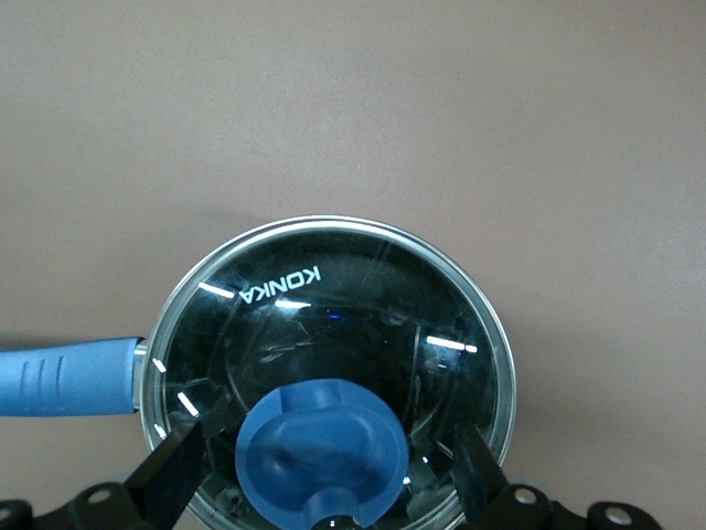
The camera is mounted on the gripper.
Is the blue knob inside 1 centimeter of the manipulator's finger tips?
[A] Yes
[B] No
B
